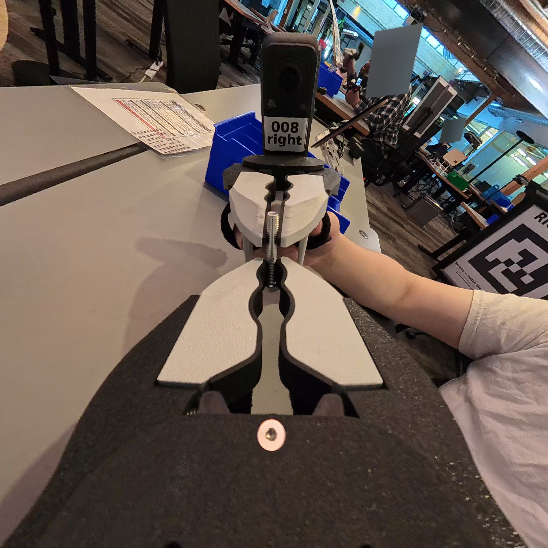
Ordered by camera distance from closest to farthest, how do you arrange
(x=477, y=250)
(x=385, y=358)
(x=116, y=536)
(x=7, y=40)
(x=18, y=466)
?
(x=116, y=536), (x=385, y=358), (x=18, y=466), (x=477, y=250), (x=7, y=40)

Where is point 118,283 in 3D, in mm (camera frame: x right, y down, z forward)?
(-169, 11, 250)

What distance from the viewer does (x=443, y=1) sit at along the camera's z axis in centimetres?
386.6

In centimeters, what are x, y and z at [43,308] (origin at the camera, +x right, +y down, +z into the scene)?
(-20.5, 3.1, 20.5)

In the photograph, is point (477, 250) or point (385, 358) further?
point (477, 250)

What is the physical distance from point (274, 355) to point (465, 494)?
0.851 feet

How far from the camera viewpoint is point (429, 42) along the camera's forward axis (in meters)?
4.884

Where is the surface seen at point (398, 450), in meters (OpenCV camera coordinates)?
(0.026, 0.036, 0.047)

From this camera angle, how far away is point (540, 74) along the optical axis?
3.924 m

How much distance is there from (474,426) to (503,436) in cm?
2.9

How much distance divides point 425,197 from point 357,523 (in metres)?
4.561

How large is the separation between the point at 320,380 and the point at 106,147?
470 millimetres

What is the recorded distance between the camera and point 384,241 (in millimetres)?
2735

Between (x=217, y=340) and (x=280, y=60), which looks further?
(x=280, y=60)

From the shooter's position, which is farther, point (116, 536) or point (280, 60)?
point (280, 60)

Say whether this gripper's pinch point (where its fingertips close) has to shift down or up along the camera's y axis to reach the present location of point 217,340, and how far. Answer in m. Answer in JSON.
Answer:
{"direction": "down", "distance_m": 0.030}

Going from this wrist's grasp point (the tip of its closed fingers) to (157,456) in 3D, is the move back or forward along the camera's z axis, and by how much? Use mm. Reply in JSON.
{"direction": "back", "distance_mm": 99}

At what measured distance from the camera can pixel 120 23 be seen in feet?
8.838

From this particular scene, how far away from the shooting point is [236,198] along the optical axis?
141mm

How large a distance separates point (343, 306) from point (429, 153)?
5.778 meters

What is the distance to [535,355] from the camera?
1.013 ft

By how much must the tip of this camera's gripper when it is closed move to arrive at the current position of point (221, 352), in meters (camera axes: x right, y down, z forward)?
(-0.015, 0.032, -0.073)

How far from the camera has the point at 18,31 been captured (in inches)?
64.29

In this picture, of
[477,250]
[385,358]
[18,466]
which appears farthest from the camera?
[477,250]

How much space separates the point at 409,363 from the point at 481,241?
2.727 ft

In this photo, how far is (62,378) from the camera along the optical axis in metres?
0.184

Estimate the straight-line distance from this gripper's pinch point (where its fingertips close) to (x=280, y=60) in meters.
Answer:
0.148
